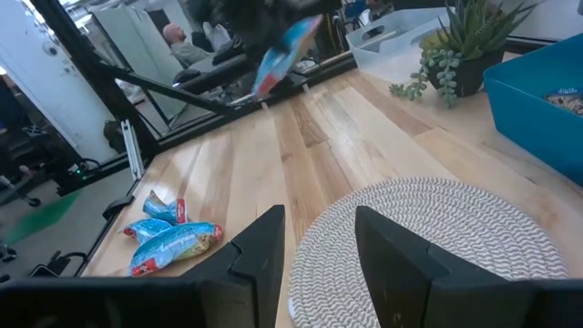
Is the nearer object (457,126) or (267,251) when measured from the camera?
(267,251)

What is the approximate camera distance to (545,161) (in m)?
0.262

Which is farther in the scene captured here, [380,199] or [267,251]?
[380,199]

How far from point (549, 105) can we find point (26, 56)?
15.098 feet

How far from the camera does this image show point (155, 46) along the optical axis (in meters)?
3.390

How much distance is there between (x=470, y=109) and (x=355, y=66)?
374 millimetres

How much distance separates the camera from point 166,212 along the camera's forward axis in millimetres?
428

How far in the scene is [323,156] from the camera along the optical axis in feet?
1.391

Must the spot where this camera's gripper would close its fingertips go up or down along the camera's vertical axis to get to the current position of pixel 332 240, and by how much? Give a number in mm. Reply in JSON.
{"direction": "down", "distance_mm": 50}

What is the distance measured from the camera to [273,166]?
46.0 cm

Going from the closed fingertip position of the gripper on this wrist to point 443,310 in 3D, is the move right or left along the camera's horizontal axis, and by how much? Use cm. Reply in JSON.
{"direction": "right", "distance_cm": 1.7}

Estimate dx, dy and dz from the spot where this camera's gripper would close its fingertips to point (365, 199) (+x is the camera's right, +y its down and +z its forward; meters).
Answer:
(0.065, 0.015, 0.197)

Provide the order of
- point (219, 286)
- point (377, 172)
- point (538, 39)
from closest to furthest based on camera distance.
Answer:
point (219, 286)
point (377, 172)
point (538, 39)

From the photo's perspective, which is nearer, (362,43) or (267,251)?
(267,251)

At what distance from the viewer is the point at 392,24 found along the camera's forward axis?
674 millimetres

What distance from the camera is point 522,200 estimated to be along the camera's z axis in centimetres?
24.1

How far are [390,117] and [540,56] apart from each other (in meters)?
0.184

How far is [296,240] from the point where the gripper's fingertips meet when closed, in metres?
0.203

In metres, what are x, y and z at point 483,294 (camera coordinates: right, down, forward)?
(0.029, 0.020, 0.045)

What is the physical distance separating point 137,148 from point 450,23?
0.660 m

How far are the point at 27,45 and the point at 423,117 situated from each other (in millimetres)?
4522

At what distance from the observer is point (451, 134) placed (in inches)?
13.82

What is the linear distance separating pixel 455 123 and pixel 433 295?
36.5cm

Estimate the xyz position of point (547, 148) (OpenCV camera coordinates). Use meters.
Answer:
(0.220, -0.015, 0.253)

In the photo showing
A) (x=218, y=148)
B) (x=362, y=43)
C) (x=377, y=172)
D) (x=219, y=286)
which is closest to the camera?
(x=219, y=286)

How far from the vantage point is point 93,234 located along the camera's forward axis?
513 millimetres

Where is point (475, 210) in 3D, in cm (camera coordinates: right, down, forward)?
(15.1, 3.7, 24.2)
